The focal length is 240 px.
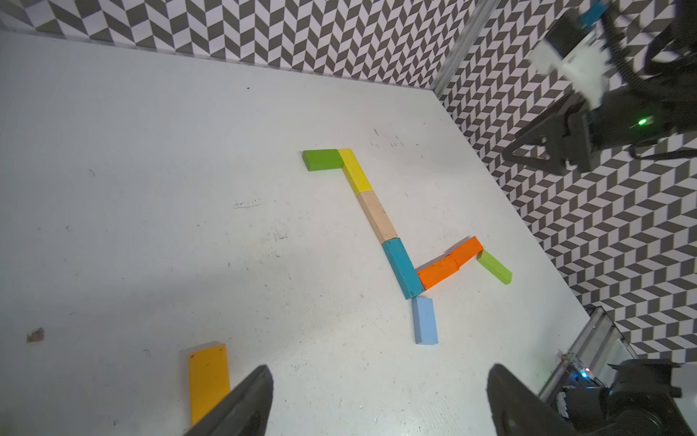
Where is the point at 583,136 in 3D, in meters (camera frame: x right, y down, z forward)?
(0.234, -0.098, 0.265)

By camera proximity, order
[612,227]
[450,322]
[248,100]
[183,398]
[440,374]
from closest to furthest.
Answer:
[183,398] → [440,374] → [450,322] → [248,100] → [612,227]

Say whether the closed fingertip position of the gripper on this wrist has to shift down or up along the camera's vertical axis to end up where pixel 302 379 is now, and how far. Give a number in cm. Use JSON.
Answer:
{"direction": "down", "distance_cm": 9.8}

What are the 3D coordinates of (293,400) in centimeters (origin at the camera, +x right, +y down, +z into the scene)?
(-7.7, 16.2, 25.0)

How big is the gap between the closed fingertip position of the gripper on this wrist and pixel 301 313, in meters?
0.22

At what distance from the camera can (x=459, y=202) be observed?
21.53 inches

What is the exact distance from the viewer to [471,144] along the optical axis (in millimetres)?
749

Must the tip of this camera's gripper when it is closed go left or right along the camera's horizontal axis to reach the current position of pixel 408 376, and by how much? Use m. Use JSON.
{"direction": "right", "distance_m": 0.052}

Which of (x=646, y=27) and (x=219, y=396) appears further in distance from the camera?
(x=646, y=27)

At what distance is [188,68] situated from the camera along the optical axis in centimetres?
40.4

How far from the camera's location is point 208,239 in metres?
0.29

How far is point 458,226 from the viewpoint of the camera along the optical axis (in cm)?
50.5

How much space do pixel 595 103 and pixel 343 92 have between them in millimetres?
459

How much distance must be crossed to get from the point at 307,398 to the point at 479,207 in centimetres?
50.1

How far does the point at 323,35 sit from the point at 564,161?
1.596 ft

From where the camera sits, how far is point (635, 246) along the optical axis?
0.51 metres

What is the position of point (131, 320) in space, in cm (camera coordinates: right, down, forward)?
(-22.1, 7.7, 22.7)

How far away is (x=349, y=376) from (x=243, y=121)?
38.7 cm

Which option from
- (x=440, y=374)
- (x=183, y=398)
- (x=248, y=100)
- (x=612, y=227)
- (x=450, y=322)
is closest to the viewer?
(x=183, y=398)

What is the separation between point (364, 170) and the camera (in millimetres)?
464

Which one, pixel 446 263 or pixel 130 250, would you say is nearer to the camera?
pixel 130 250

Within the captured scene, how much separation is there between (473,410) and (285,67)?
0.66 m

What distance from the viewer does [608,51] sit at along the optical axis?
24.5 cm

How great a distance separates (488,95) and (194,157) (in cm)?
72.7

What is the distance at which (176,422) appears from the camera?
8.23 inches

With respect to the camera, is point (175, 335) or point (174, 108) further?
point (174, 108)

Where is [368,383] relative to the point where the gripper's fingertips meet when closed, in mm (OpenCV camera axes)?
(0, 117, 192)
